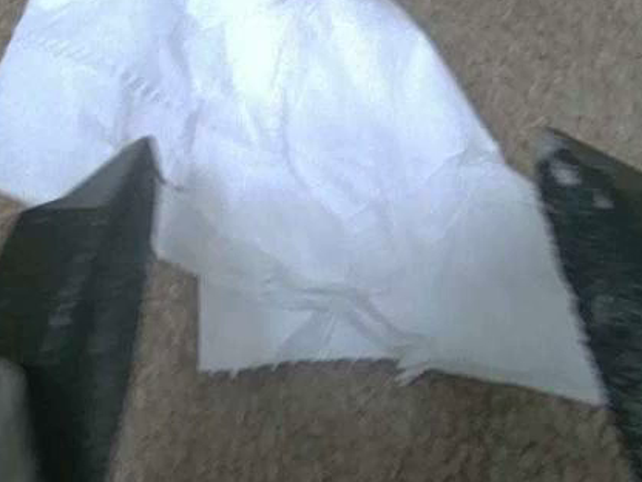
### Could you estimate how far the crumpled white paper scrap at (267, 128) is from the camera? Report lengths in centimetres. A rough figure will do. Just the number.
15

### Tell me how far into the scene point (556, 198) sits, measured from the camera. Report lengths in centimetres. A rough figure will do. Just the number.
12

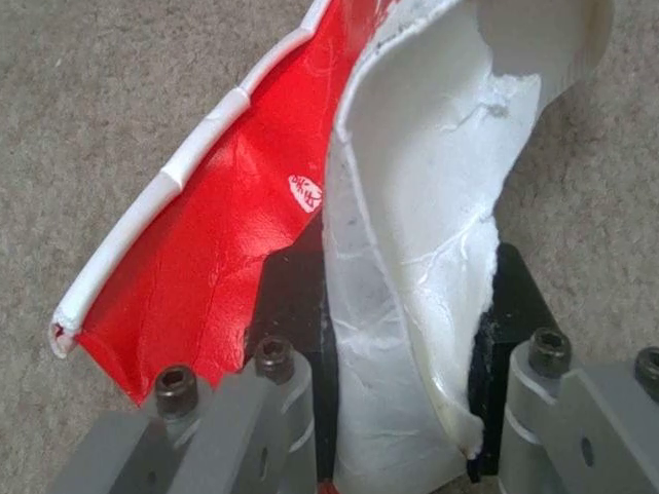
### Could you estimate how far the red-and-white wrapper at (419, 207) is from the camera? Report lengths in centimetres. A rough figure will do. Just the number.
10

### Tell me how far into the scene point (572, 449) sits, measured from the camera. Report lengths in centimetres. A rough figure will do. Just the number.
8

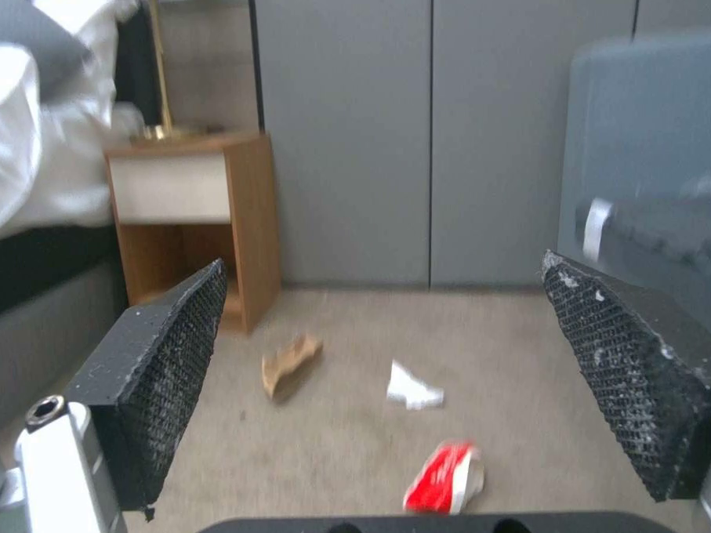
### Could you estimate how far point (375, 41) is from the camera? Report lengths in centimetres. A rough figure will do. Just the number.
110

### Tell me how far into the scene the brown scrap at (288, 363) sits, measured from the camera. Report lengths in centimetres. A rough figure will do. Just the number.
100

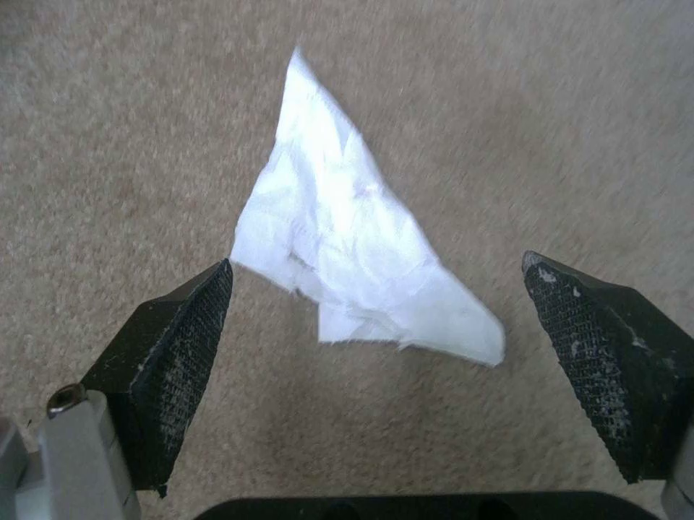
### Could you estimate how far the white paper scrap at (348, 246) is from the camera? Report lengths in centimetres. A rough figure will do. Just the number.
18

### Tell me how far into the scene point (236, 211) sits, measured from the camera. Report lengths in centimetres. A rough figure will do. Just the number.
19

